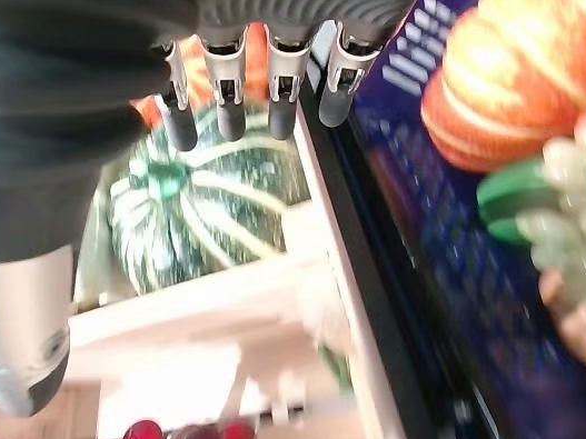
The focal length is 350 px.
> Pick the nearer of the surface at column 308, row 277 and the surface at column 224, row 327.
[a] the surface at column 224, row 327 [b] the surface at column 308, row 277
b
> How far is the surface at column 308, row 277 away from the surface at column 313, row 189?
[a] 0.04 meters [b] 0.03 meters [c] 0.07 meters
c
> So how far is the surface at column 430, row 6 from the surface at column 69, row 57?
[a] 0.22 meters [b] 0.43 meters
b
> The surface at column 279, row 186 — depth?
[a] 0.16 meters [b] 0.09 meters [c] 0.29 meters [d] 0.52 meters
c
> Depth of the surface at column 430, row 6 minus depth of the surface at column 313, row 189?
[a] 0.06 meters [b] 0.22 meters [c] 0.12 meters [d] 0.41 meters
c
